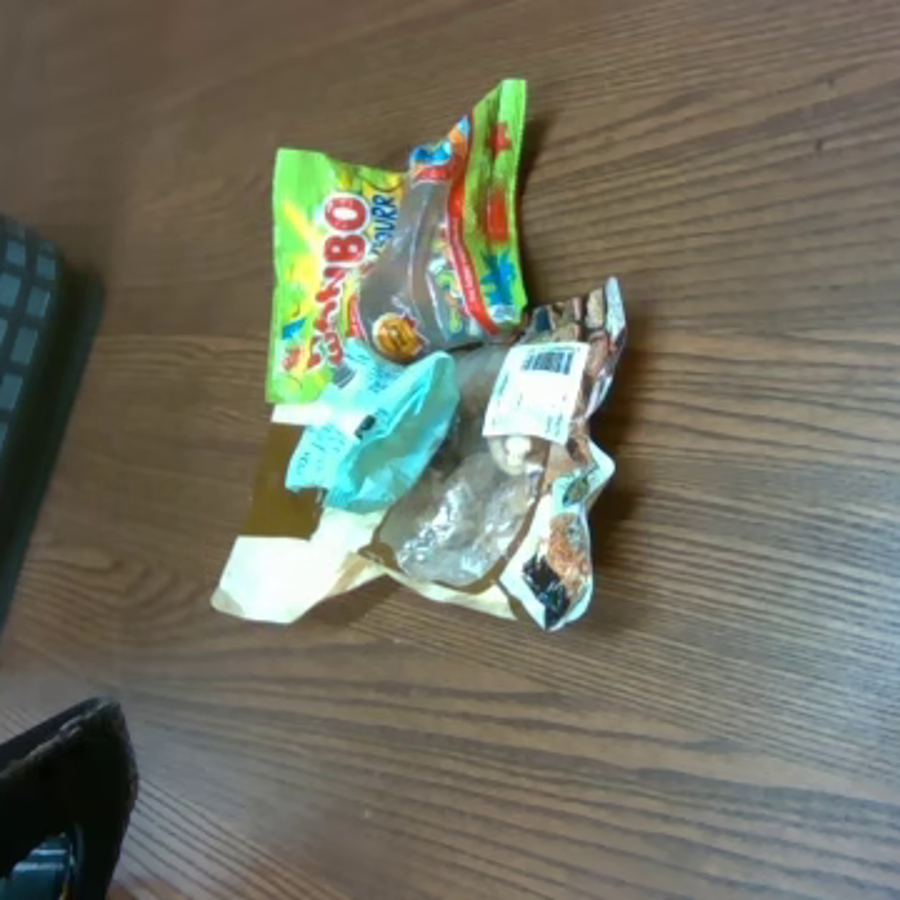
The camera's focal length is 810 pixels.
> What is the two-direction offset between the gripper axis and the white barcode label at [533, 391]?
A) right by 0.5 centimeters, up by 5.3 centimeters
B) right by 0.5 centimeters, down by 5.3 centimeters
B
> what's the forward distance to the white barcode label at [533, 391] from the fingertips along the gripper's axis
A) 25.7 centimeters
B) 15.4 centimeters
A
